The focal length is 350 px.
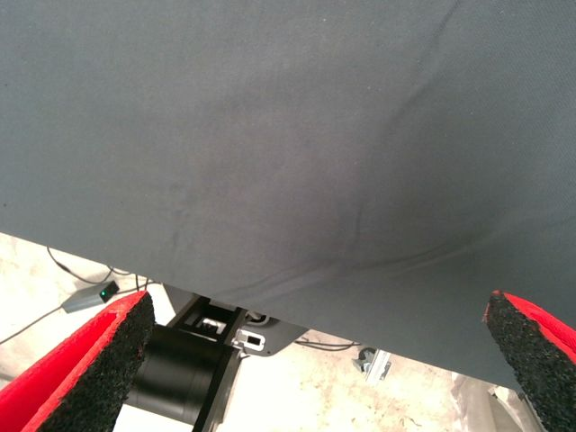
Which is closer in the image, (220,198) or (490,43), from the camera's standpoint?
(490,43)

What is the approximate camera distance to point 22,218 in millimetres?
256

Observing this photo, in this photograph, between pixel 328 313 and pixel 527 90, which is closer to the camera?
pixel 527 90

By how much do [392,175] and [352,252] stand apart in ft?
0.187

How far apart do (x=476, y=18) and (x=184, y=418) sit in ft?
1.930

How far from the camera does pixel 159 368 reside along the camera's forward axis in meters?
0.513

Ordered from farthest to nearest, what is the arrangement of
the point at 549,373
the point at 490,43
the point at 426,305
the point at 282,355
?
the point at 282,355 > the point at 426,305 > the point at 490,43 > the point at 549,373

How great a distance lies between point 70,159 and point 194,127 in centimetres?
9.3

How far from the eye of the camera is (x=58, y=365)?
2.67 inches

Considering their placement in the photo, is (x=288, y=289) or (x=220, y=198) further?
(x=288, y=289)

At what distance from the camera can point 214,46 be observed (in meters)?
0.191

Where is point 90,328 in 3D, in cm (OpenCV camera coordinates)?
(-4.5, 2.4, 7.7)

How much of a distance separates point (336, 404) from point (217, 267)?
5.329 feet

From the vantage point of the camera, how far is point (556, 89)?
176 mm

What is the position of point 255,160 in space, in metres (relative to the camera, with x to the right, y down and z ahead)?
(-0.022, -0.038, 0.215)

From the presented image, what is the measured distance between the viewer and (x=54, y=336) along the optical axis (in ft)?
5.460

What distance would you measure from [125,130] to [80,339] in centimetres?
17.6

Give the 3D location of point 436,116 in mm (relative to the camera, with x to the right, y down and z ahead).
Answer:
(80, -58, 189)

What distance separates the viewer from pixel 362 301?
0.798 ft

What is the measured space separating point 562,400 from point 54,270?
1.836m

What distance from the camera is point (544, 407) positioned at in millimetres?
76

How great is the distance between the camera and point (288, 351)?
5.094 feet

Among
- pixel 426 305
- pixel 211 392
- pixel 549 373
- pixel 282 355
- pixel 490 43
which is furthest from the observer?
pixel 282 355
